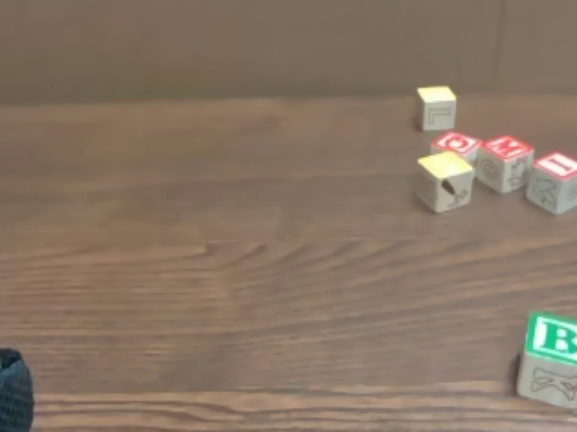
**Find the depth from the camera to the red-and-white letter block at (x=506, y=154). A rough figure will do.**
43 cm

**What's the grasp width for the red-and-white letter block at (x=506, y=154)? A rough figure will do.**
4 cm

